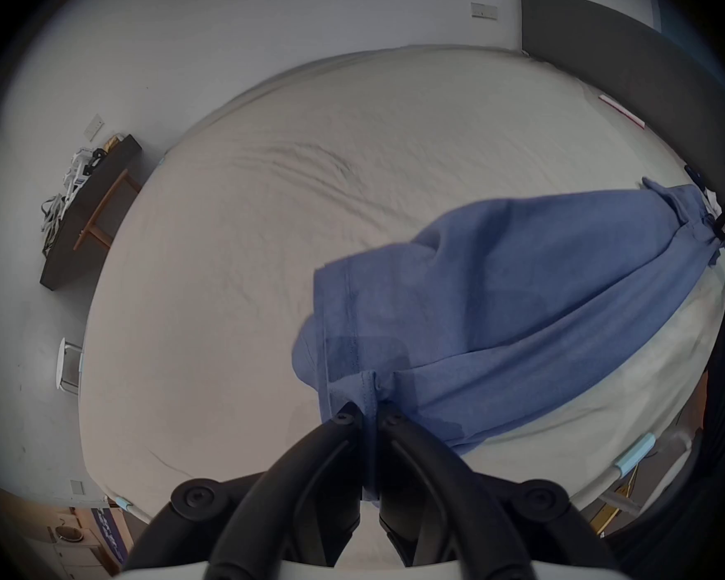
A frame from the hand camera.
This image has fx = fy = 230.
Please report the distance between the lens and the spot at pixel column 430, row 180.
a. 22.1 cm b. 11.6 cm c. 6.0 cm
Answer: a
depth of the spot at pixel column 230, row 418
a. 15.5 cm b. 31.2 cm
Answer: a
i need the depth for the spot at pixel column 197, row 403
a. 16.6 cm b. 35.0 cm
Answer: a
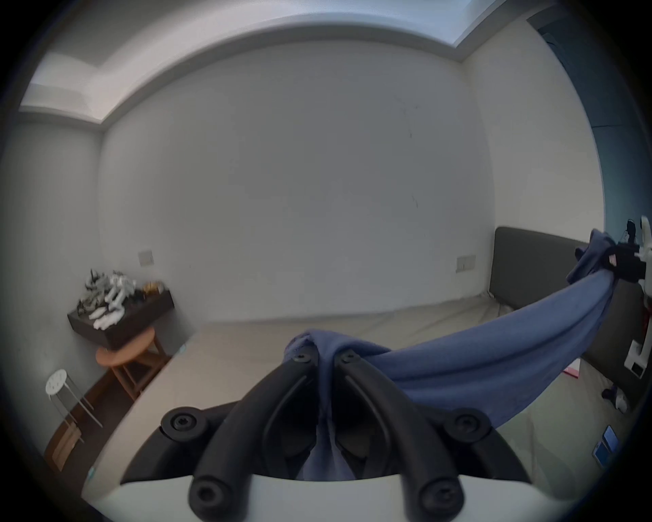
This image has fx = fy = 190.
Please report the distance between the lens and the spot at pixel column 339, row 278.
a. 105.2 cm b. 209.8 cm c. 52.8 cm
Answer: a
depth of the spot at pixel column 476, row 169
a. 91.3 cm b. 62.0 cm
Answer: a
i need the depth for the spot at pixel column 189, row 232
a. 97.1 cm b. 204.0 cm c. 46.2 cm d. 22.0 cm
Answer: a
